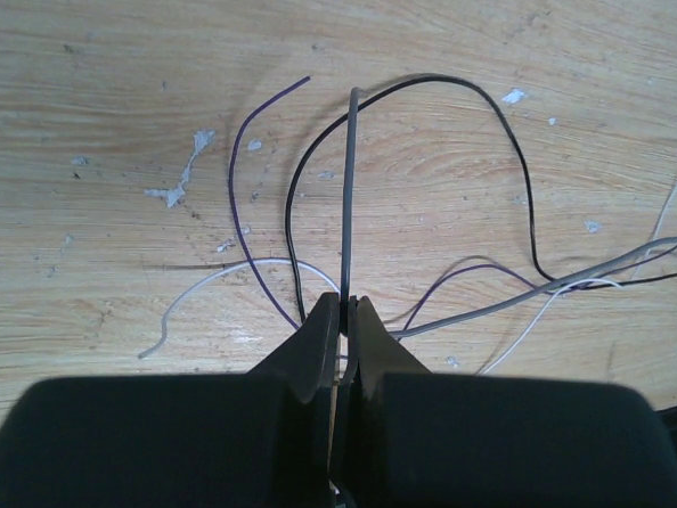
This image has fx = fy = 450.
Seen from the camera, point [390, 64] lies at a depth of 23 cm.
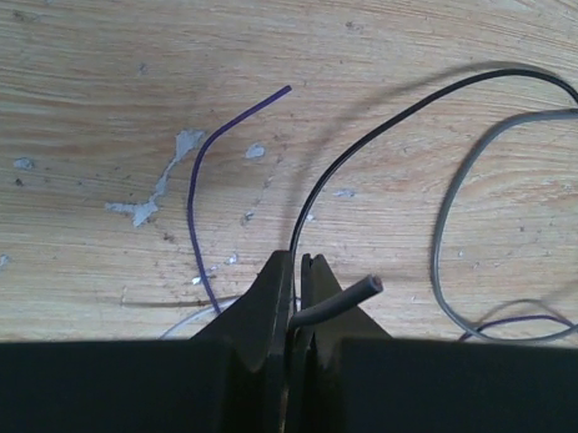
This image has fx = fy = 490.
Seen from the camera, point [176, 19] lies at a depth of 16 cm.
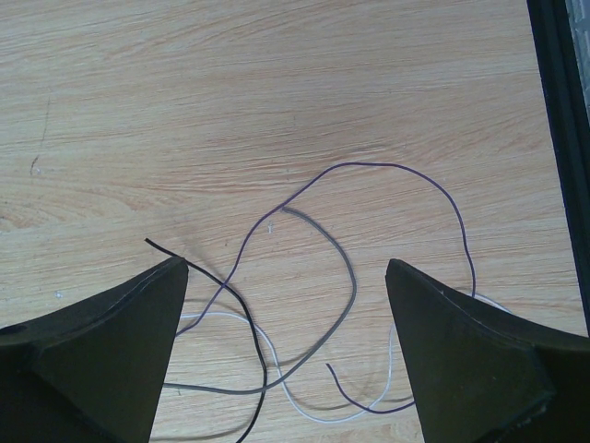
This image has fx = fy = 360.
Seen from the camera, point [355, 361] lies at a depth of 28 cm.
